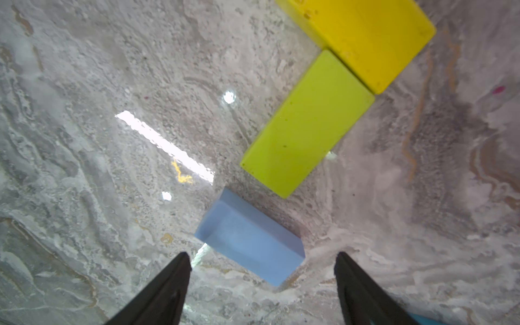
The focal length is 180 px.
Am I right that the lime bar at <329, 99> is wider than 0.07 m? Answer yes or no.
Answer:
No.
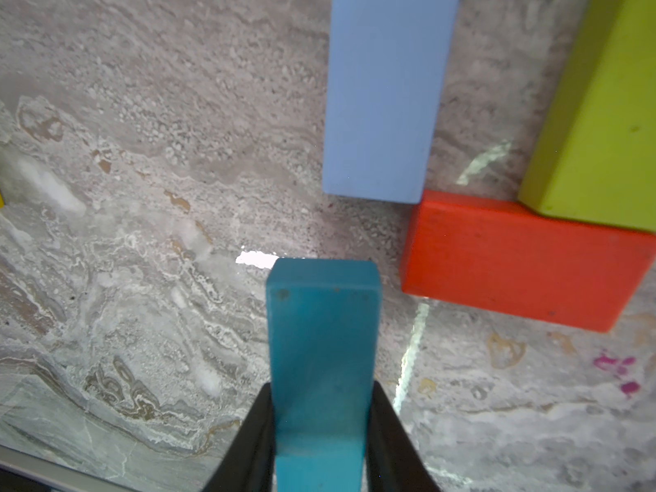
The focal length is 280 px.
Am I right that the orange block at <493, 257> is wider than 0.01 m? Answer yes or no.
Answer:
Yes.
